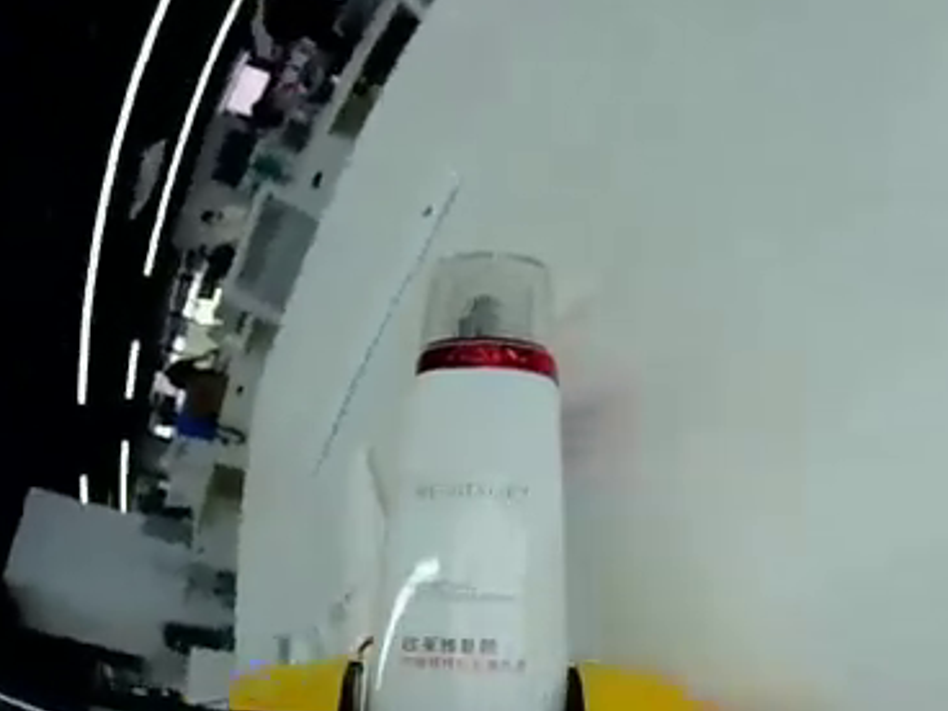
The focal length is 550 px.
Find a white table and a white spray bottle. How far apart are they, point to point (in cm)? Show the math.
White table: pixel (900, 289), depth ≈ 8.5 cm
White spray bottle: pixel (475, 573), depth ≈ 9.9 cm
Offset across the image ≈ 10.4 cm
Depth offset = 9.9 − 8.5 = 1.4 cm
Distance = √(offset across the image² + depth offset²) = √(10.4² + 1.4²) = 10.5 cm
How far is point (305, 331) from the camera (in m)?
0.70
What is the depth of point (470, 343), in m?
0.13
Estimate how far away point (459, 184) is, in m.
0.32
